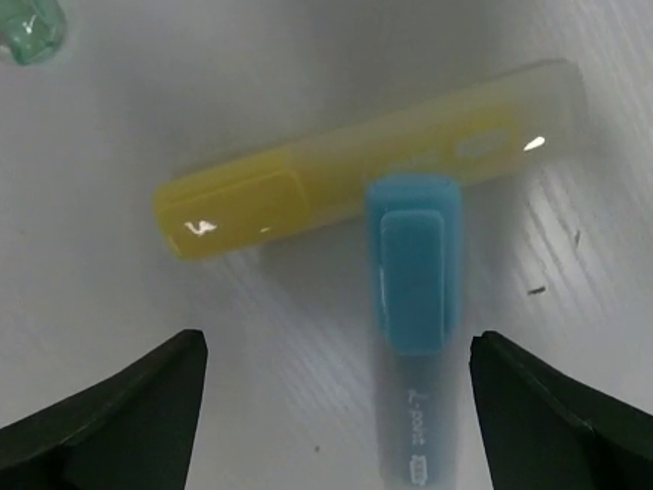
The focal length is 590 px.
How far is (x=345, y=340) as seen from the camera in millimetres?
181

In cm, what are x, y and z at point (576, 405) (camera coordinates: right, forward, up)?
(4.0, 9.2, -2.6)

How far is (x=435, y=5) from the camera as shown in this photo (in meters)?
0.146

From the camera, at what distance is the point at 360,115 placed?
0.158 metres

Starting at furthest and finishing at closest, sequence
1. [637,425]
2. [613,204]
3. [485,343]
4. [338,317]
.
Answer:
[338,317]
[613,204]
[485,343]
[637,425]

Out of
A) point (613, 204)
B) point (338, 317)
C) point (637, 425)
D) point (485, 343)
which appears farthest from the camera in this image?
point (338, 317)

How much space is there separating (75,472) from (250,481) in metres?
0.138

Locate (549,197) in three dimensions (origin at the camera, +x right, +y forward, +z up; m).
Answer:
(0.061, 0.158, 0.013)

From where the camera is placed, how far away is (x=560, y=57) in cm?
14.6

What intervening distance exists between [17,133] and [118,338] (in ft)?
0.229

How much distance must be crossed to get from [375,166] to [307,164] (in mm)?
18

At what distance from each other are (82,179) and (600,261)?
15.2cm

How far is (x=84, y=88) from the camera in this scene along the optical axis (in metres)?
0.167

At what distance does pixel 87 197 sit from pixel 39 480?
122 mm

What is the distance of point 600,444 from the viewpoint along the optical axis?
0.076m

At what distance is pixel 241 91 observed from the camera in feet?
0.527

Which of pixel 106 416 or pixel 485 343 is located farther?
pixel 485 343

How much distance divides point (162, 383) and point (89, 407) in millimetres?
21

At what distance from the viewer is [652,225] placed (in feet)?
0.512

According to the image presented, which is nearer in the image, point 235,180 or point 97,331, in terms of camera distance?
point 235,180

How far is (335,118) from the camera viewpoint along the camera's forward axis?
0.159 meters

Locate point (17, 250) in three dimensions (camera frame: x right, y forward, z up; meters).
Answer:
(-0.098, 0.188, -0.002)

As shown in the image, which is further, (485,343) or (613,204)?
(613,204)
